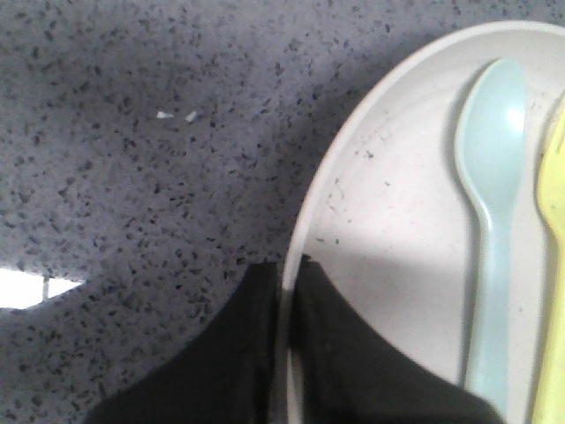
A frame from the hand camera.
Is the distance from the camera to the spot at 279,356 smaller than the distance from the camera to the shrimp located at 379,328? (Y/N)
I don't see a shrimp.

